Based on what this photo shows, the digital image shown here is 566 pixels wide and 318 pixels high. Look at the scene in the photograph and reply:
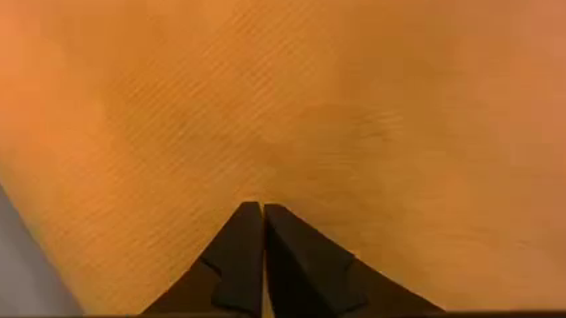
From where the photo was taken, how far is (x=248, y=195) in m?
0.115

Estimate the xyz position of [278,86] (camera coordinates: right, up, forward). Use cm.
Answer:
(-0.2, 2.0, 11.7)

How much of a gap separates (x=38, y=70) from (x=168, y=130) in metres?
0.048

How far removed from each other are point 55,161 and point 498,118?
0.394 feet

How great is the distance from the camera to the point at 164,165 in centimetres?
11.7

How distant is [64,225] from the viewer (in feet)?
0.386

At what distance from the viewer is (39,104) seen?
123 mm

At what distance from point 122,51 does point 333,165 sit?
6.9 centimetres

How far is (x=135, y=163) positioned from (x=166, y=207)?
0.050 ft

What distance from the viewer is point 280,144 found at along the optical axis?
0.379ft

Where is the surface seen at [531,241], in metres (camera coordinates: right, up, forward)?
(0.059, -0.019, 0.111)

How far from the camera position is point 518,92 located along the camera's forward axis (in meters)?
0.114

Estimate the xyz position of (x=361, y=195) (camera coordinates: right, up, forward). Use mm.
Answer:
(19, -9, 113)

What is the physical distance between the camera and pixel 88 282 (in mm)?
115

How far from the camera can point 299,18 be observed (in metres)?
0.119

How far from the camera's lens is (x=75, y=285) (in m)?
0.116

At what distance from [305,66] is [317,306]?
6.8 cm
